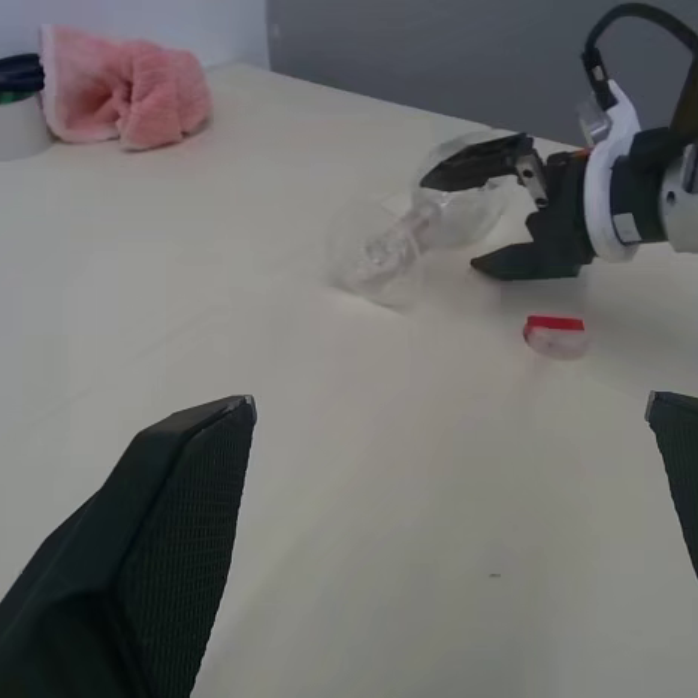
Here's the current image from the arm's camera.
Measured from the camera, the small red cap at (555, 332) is 36.3 centimetres away.
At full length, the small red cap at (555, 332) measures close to 4.1 centimetres.
